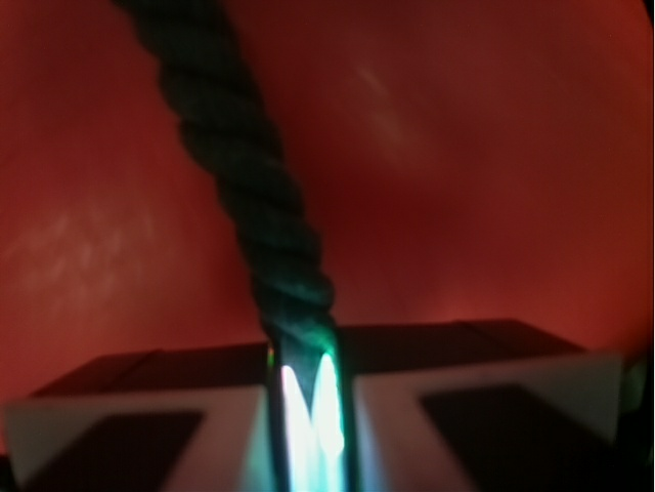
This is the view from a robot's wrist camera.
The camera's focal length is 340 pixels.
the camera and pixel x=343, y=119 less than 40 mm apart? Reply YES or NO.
NO

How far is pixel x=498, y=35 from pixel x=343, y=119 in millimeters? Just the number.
36

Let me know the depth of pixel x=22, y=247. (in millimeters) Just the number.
77

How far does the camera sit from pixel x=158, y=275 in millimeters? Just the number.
82

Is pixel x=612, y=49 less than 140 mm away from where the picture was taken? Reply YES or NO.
YES

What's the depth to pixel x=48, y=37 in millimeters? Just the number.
60

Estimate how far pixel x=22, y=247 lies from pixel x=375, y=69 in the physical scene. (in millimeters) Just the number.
91

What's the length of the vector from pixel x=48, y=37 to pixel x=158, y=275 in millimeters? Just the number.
55

